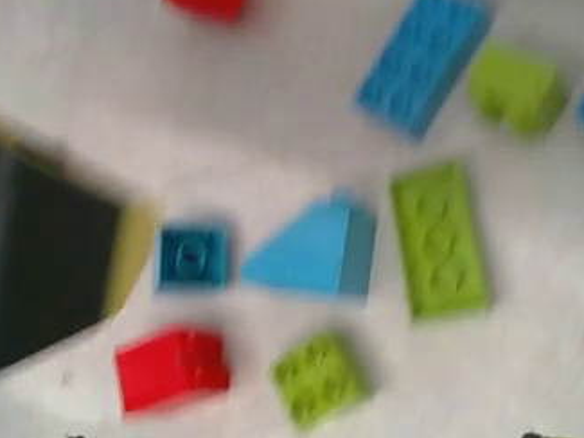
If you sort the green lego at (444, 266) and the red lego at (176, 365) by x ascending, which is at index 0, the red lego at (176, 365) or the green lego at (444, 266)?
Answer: The red lego.
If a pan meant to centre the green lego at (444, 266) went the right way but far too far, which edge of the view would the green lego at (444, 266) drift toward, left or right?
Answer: Left.
